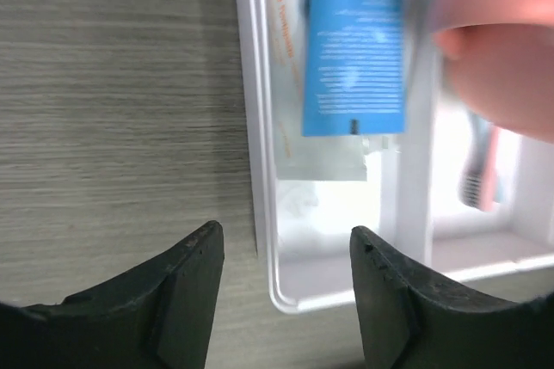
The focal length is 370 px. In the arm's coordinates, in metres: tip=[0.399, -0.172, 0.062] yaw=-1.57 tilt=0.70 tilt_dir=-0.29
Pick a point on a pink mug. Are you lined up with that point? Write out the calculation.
Pink mug: at (545, 39)
Going straight down, the gripper lands at: (278, 221)
Error right in the image ≈ 0.074 m
Error up in the image ≈ 0.070 m
Image right, in the arm's axes = (cos(yaw), sin(yaw)) = (cos(-1.57), sin(-1.57)) = (0.001, -1.000)
Image up, in the arm's axes = (-sin(yaw), cos(yaw)) = (1.000, 0.001)
Move = error right × image right + error up × image up = 0.074 × (0.001, -1.000) + 0.070 × (1.000, 0.001) = (0.070, -0.074) m
Target = tip + move = (0.399, -0.172) + (0.070, -0.074) = (0.469, -0.246) m
Distance to move = √(0.070² + (-0.074)²) = 0.102 m
Lined up (within 0.02 m)? 0.102 ≥ 0.02, so no
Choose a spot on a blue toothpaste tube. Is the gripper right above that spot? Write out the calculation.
Blue toothpaste tube: at (353, 74)
Going straight down, the gripper lands at: (278, 221)
Error right in the image ≈ 0.028 m
Error up in the image ≈ 0.062 m
Image right, in the arm's axes = (cos(yaw), sin(yaw)) = (cos(-1.57), sin(-1.57)) = (0.001, -1.000)
Image up, in the arm's axes = (-sin(yaw), cos(yaw)) = (1.000, 0.001)
Move = error right × image right + error up × image up = 0.028 × (0.001, -1.000) + 0.062 × (1.000, 0.001) = (0.062, -0.028) m
Target = tip + move = (0.399, -0.172) + (0.062, -0.028) = (0.461, -0.200) m
Distance to move = √(0.062² + (-0.028)²) = 0.068 m
Lined up (within 0.02 m)? 0.068 ≥ 0.02, so no
